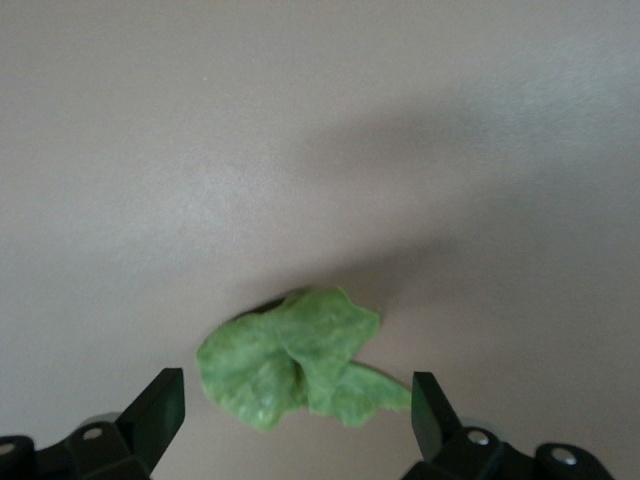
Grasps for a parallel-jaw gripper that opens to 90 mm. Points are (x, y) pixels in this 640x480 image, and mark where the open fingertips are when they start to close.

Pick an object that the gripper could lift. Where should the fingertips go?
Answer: [[254, 298], [287, 423]]

